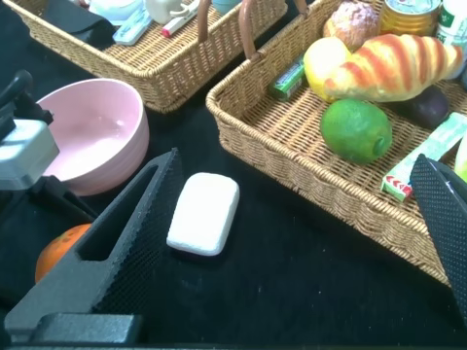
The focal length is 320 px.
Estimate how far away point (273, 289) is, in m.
0.298
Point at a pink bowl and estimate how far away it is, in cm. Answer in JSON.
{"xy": [95, 131], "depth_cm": 40.1}
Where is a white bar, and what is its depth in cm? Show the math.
Position in the image: (203, 213)
Endpoints: (192, 253), (216, 174)
Apparent size = √((216 - 192)² + (253 - 174)²) = 83 px
True size ≈ 8.8 cm
Distance = focal length × true size / apparent size = 320 × 8.8 / 83 = 33.9 cm
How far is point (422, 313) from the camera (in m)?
0.278
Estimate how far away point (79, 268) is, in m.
0.075
